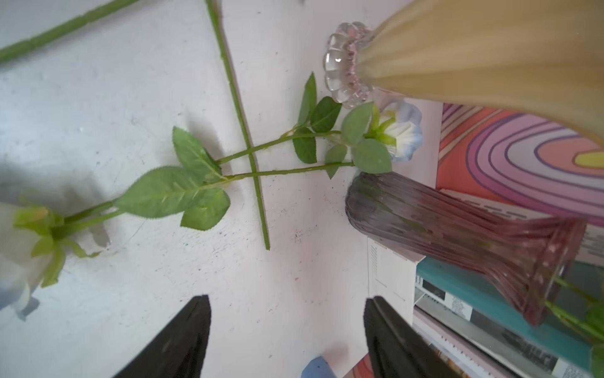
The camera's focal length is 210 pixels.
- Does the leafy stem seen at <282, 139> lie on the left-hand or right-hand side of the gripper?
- Left!
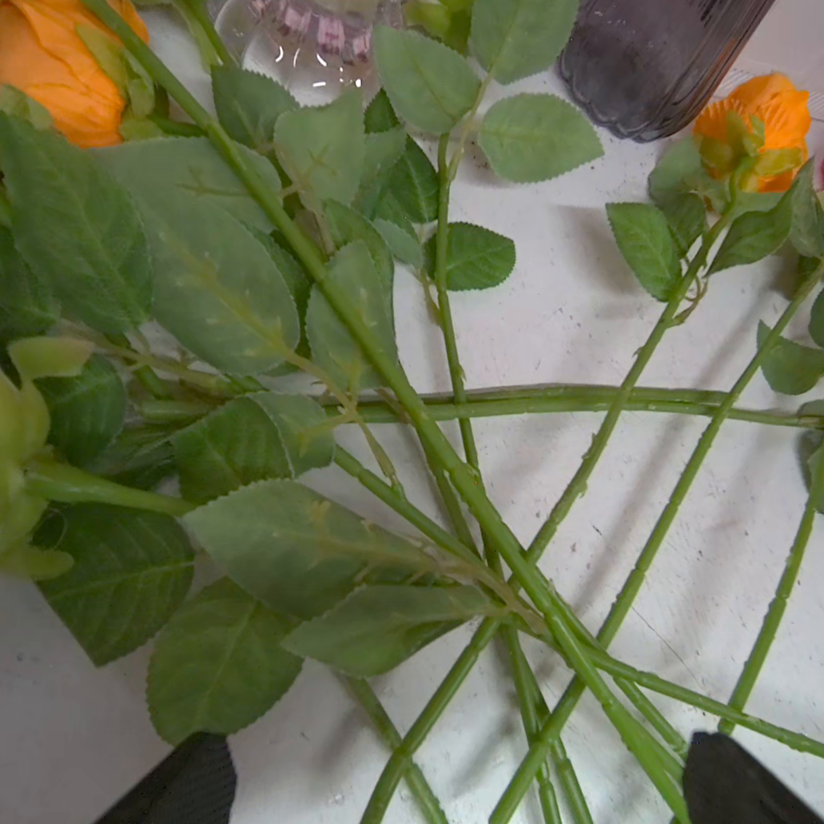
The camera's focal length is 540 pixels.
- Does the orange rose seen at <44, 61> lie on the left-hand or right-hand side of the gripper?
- Left!
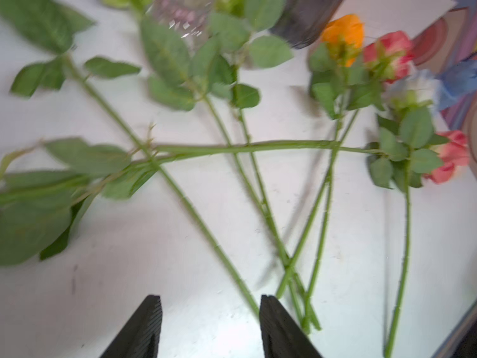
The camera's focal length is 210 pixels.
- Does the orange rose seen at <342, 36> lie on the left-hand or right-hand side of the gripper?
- Right!
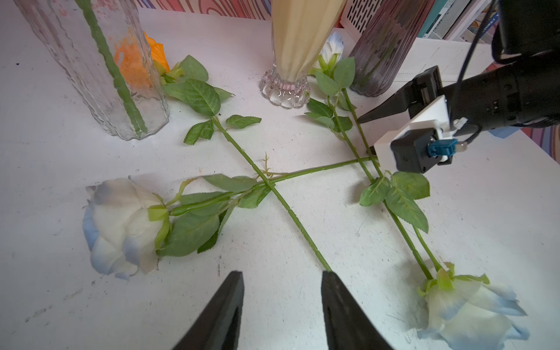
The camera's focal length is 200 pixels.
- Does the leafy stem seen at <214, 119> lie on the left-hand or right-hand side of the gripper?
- Left!
